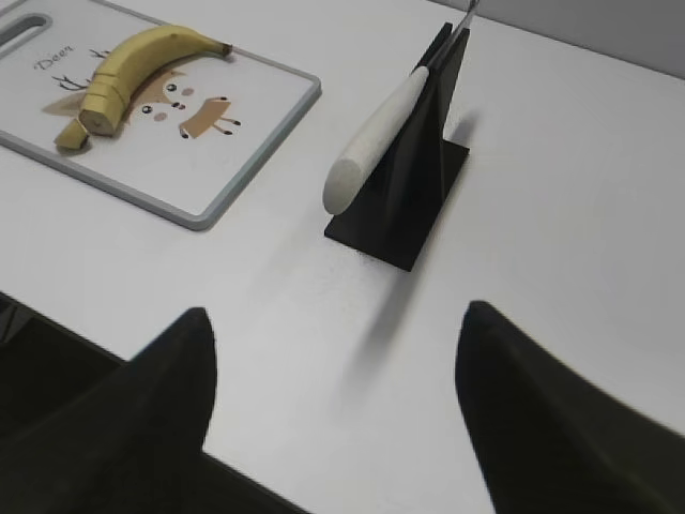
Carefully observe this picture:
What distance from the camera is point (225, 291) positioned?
1.304 feet

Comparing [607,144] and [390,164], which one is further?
[607,144]

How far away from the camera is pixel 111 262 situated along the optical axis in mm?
406

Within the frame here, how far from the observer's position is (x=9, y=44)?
55.5cm

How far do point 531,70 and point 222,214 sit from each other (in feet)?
1.265

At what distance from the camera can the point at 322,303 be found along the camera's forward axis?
39.7 centimetres

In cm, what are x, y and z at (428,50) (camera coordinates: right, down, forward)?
(6.1, -13.6, 38.6)

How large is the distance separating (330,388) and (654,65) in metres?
0.535

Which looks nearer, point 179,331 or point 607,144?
point 179,331

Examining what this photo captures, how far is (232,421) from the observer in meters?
0.340

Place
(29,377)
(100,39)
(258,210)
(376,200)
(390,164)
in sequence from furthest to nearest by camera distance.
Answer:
(29,377)
(100,39)
(258,210)
(376,200)
(390,164)

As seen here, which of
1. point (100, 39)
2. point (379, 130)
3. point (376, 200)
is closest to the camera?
point (379, 130)

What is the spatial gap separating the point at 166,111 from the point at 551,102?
0.394 meters

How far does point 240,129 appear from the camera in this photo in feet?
1.628

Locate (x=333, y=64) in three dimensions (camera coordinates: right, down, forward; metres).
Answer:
(-0.012, -0.188, 0.574)

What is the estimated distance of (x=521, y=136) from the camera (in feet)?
1.725

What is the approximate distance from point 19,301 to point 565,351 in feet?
1.304

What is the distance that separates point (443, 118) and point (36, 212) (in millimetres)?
341

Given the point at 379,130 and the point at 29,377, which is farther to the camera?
the point at 29,377

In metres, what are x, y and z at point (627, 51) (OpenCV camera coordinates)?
(0.327, -0.214, 0.612)

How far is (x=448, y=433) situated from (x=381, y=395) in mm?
49

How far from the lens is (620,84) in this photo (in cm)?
58.6

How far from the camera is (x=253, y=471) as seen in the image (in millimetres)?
324
